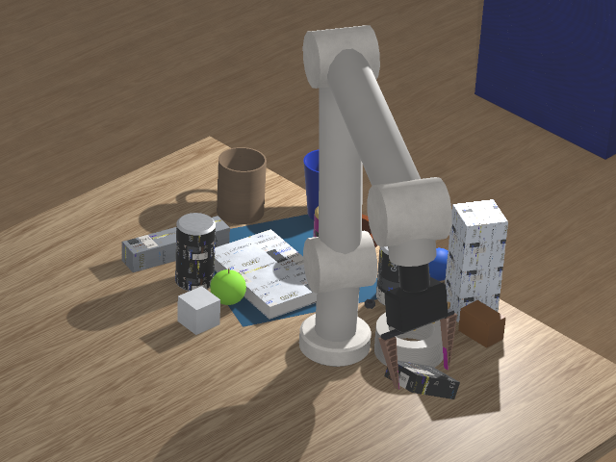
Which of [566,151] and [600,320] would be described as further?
[566,151]

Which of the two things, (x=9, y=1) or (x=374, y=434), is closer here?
(x=374, y=434)

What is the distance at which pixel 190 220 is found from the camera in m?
3.955

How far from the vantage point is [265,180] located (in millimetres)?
4171

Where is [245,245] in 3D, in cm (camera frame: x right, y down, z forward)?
(-10.7, 2.6, 407.6)

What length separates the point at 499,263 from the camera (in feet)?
12.840

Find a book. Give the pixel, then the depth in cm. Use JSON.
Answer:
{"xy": [268, 272], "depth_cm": 400.9}

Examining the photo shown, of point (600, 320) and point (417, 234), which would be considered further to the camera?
point (600, 320)

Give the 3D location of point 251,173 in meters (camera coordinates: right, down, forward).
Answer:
(-0.099, -0.100, 4.127)

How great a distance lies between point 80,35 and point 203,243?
103.10 inches

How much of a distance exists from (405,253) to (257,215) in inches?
34.22

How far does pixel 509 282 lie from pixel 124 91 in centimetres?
126.6

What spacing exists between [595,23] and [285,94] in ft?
2.849

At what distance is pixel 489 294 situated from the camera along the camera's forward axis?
12.937ft

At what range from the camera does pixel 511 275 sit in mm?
5562

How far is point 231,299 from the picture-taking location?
393.9 centimetres

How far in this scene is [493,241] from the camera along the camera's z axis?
3885 mm

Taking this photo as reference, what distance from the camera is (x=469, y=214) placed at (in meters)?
3.885
